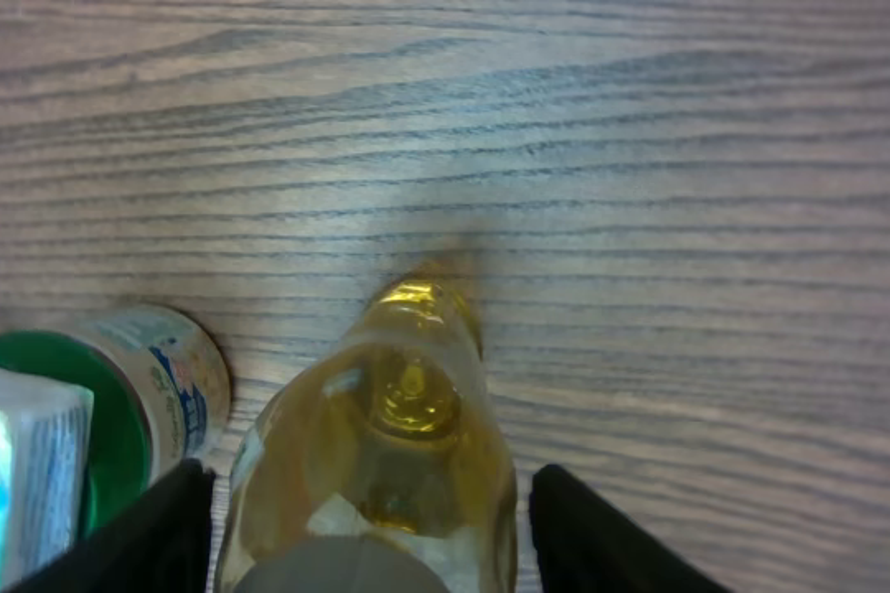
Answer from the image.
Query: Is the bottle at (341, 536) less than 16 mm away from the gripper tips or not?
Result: no
